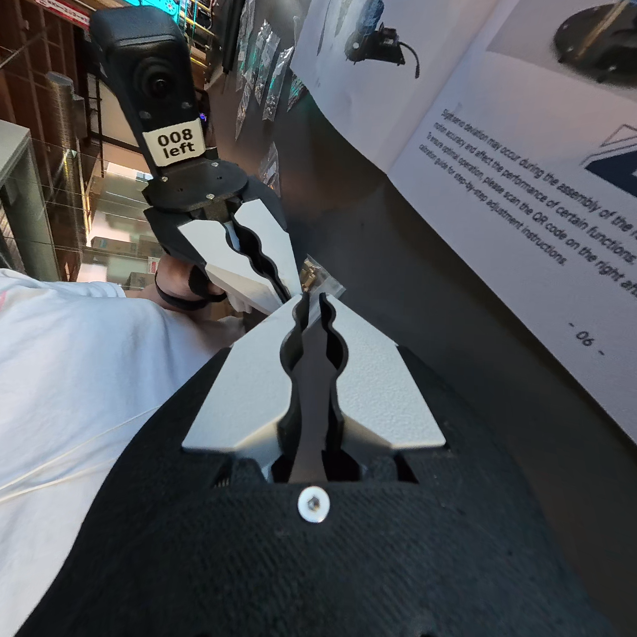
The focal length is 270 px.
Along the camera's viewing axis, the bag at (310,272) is 180 mm out.
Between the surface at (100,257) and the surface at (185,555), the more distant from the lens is the surface at (100,257).
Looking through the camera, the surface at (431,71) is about 111 mm away.
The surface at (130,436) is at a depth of 197 mm.
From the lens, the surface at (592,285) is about 68 mm away.
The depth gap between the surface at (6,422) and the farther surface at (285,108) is 75 mm.
